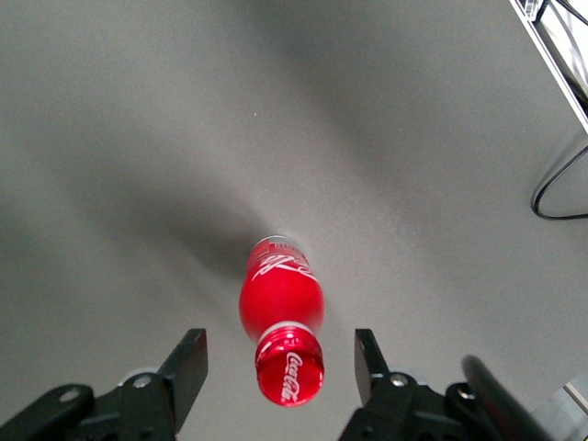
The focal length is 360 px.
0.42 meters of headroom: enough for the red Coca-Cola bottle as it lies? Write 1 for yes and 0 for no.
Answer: 1
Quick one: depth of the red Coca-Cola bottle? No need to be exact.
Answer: 0.17 meters
